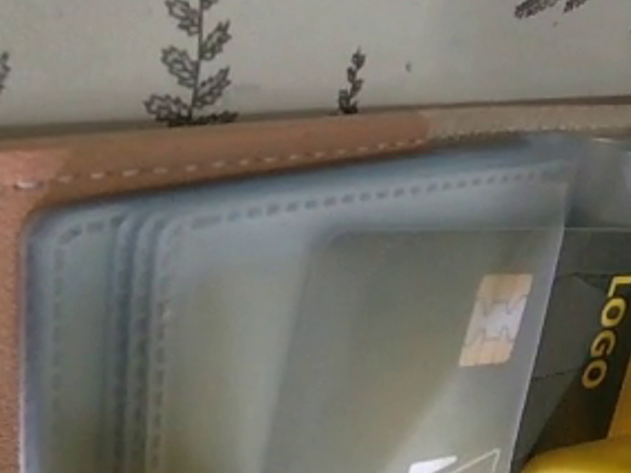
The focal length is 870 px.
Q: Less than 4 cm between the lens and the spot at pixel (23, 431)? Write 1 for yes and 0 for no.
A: 0
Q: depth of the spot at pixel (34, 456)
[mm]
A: 72 mm
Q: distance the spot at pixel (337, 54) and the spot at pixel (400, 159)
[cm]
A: 1.2 cm
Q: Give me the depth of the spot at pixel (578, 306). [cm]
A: 11.4 cm
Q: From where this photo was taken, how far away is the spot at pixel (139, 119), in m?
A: 0.074 m
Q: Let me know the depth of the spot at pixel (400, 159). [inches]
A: 3.5 in
